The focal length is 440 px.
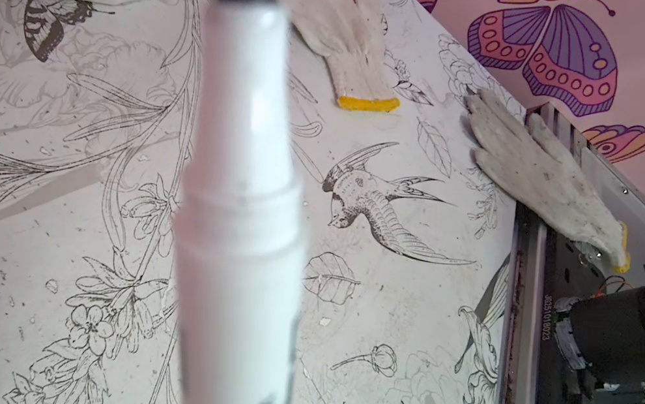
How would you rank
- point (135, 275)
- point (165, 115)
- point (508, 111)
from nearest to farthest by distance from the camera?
point (135, 275) → point (165, 115) → point (508, 111)

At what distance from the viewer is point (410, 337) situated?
32.8cm

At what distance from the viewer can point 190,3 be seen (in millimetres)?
321

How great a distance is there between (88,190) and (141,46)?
110mm

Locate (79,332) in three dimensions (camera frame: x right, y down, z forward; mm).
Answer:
(-116, 59, 193)

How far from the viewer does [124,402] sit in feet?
0.640

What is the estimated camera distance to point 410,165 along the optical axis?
1.335 feet

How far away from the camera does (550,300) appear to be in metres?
0.439

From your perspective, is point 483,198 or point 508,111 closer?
point 483,198

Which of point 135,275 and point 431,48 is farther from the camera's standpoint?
point 431,48

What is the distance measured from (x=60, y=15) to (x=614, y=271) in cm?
55.7

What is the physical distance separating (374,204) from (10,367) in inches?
10.39

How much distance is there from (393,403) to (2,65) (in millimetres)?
302

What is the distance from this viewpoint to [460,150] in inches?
18.36

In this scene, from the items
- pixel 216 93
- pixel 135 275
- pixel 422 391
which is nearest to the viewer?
pixel 216 93

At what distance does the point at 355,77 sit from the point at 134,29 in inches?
7.70

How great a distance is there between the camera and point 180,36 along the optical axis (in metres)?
0.301

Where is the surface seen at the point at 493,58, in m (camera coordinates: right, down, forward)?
(0.209, -0.173, 0.617)

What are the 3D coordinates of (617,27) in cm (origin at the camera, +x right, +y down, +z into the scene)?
(31.3, -18.0, 55.7)

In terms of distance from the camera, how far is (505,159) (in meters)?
0.499

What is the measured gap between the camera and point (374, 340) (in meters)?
0.306

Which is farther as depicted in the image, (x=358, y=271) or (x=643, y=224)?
(x=643, y=224)
